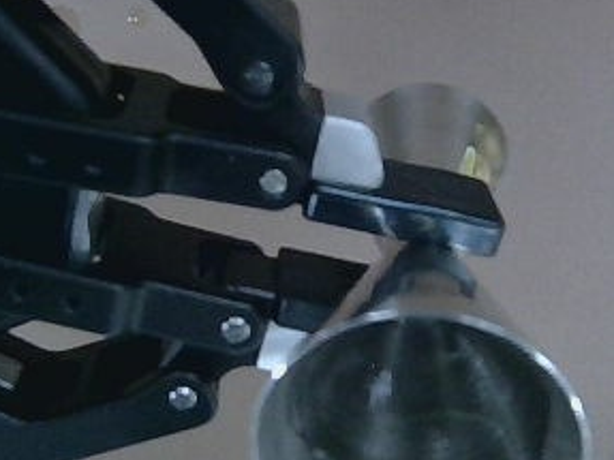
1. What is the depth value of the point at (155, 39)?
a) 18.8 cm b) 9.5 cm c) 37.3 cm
c) 37.3 cm
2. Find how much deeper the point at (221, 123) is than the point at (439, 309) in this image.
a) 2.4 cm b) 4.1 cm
b) 4.1 cm
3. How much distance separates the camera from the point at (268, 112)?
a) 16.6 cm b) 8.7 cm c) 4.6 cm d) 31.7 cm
a) 16.6 cm
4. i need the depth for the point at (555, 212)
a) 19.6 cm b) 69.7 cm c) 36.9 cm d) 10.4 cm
c) 36.9 cm
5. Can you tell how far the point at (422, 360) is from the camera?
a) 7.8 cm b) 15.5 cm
b) 15.5 cm
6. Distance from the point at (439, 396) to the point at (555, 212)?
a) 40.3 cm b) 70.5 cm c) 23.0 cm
c) 23.0 cm
